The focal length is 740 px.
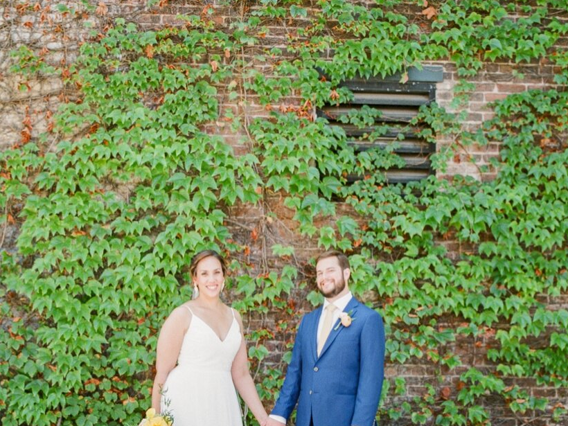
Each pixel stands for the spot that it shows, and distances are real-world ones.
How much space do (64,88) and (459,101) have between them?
9.50ft

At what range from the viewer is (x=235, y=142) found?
5.40m

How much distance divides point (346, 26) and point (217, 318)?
254 cm

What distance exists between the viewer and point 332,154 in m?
5.33

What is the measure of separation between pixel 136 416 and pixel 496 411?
2.58m

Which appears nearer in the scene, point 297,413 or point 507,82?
point 297,413

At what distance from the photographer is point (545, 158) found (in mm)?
5489

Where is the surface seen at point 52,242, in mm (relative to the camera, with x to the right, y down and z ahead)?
(-1597, 202, 5062)

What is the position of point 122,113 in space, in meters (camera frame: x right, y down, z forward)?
(-1.15, -0.70, 5.28)

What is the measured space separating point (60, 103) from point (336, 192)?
210 cm

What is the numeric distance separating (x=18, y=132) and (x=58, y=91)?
0.41 meters

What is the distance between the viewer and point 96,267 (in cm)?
513

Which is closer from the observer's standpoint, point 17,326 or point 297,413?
point 297,413

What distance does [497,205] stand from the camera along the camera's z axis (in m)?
5.31

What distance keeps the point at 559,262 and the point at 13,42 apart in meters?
4.26

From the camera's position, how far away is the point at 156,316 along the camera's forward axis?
16.6ft

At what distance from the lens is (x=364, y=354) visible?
397 cm

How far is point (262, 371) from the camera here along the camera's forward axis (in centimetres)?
517

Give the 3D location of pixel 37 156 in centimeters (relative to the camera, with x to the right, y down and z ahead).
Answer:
(-176, -40, 524)

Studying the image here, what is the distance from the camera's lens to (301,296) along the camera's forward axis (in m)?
5.32
